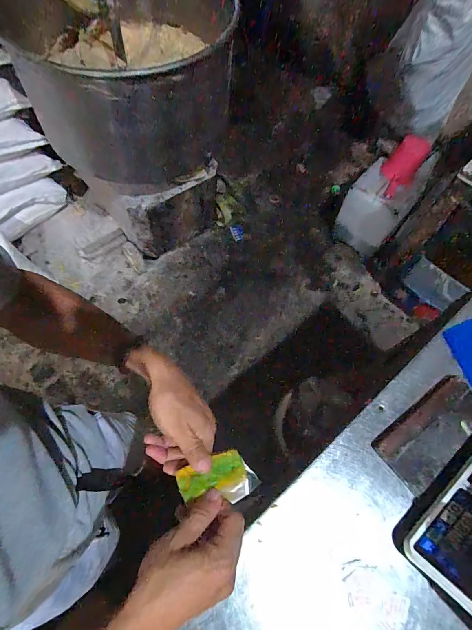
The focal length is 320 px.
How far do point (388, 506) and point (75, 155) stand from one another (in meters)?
1.440

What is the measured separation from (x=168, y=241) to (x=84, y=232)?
18.25 inches

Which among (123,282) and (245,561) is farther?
(123,282)

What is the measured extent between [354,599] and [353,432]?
0.749ft

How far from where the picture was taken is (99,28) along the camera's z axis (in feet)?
3.618

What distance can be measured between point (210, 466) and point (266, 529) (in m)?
0.217

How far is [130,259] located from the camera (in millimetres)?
1558

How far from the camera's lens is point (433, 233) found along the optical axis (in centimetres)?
122.5

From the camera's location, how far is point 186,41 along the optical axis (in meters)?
1.220

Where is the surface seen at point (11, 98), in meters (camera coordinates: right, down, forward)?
(-0.762, -0.719, 1.117)

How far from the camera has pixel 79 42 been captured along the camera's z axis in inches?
46.06

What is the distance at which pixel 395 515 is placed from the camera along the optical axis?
47.4 centimetres

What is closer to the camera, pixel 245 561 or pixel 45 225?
pixel 245 561

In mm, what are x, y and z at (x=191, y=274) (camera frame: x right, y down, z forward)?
(-226, -185, 1586)

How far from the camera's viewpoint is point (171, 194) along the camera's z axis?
125.9cm

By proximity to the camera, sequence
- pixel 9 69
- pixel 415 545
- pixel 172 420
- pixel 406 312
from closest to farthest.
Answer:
pixel 172 420 < pixel 415 545 < pixel 9 69 < pixel 406 312

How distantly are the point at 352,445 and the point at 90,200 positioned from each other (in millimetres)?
1619

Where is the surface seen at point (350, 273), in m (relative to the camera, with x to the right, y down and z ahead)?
(0.564, -0.195, 1.657)

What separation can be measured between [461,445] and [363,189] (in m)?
1.224

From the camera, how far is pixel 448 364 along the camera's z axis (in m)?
0.586

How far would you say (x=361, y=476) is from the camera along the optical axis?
1.634 feet

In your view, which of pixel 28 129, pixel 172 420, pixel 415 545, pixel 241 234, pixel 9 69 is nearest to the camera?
pixel 172 420
